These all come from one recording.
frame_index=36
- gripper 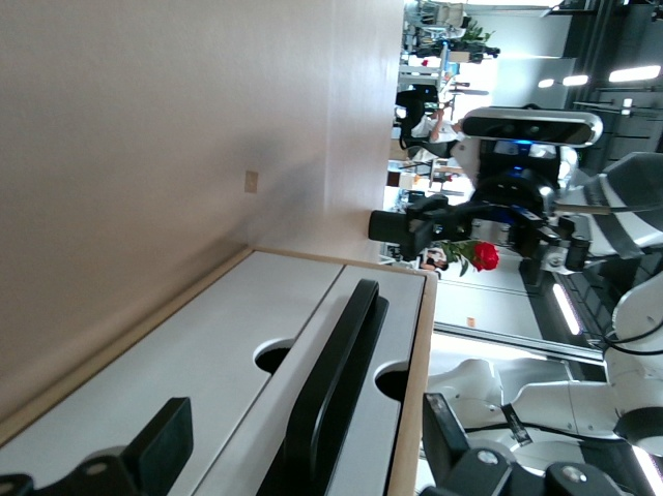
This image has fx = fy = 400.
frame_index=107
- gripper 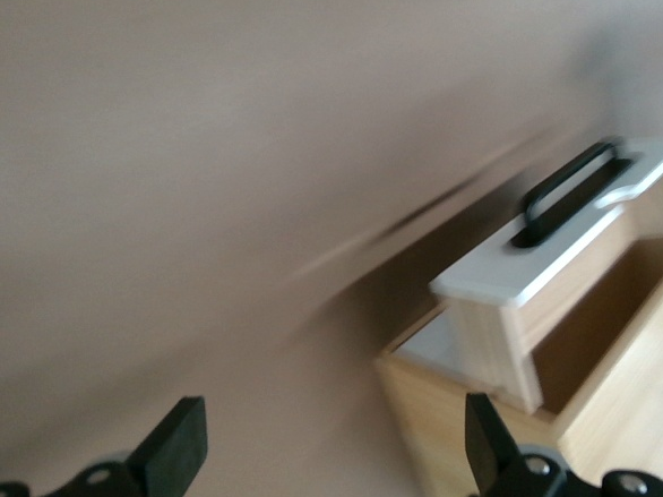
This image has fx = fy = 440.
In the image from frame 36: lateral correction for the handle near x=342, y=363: right
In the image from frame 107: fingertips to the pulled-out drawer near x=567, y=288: 33.4 centimeters
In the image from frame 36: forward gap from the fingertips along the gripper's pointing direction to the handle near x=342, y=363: 5.8 centimeters
